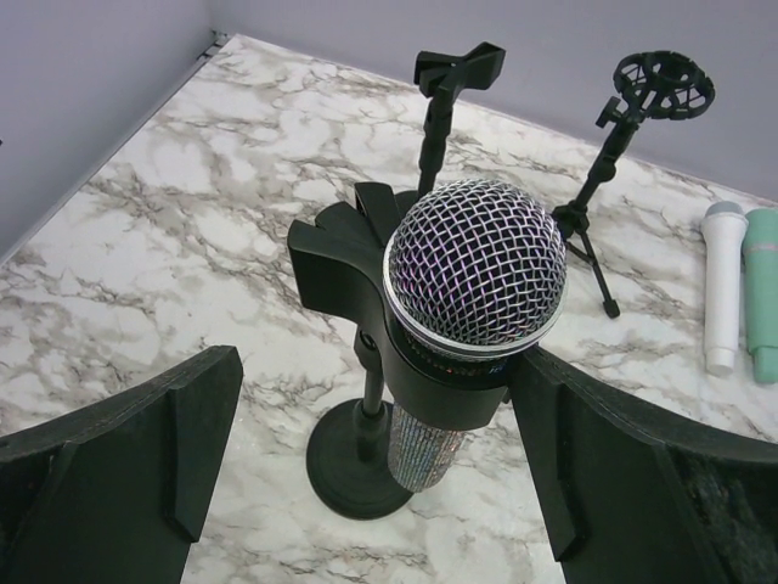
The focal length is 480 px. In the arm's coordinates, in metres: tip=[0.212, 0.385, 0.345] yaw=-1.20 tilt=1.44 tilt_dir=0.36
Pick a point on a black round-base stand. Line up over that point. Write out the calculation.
Black round-base stand: at (355, 486)
Spot straight below the gripper: (367, 514)
Offset right in the image ≈ -0.011 m
Offset up in the image ≈ 0.024 m
Image right, in the arm's axes = (cos(yaw), sin(yaw)) = (cos(-1.20), sin(-1.20)) = (0.362, -0.932)
Image up, in the arm's axes = (-sin(yaw), cos(yaw)) = (0.932, 0.362)
Move = offset right × image right + offset up × image up = -0.011 × (0.362, -0.932) + 0.024 × (0.932, 0.362) = (0.018, 0.019) m
Target = tip + move = (0.212, 0.385) + (0.018, 0.019) = (0.230, 0.404) m
Length of the move = √(0.018² + 0.019²) = 0.026 m
Lined up to begin with (within 0.02 m)? 0.026 ≥ 0.02, so no
